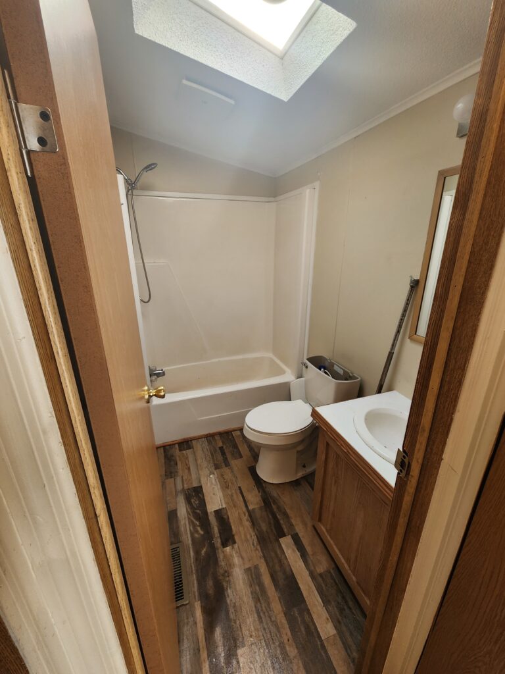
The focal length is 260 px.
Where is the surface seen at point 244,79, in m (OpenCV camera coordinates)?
(-0.04, -1.29, 1.31)

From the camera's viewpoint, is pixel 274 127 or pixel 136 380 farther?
pixel 274 127

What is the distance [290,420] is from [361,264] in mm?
1070

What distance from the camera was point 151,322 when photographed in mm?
2525

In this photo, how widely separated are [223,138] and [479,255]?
2.12 m

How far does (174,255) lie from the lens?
244 centimetres

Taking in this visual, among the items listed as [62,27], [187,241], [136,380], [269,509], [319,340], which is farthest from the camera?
[187,241]

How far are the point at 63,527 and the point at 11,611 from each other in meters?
0.12

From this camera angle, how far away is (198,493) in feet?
5.62

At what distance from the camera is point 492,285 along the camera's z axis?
1.38 ft

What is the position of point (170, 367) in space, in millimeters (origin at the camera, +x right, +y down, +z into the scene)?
(-839, 313, 2693)

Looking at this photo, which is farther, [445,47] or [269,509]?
[269,509]

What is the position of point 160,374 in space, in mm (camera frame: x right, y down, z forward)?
(-488, 201, 1399)

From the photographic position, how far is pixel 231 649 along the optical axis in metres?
1.04

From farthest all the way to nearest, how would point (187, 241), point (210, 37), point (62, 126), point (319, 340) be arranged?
1. point (187, 241)
2. point (319, 340)
3. point (210, 37)
4. point (62, 126)

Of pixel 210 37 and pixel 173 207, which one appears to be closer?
pixel 210 37

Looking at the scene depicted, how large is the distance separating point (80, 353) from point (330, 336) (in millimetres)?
1746

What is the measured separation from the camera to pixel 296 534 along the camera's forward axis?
4.77ft

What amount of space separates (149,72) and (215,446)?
2.40 metres

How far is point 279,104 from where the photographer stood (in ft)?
4.74

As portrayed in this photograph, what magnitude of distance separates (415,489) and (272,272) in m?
2.36

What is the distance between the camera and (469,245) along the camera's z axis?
0.45 meters

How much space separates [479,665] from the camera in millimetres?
476
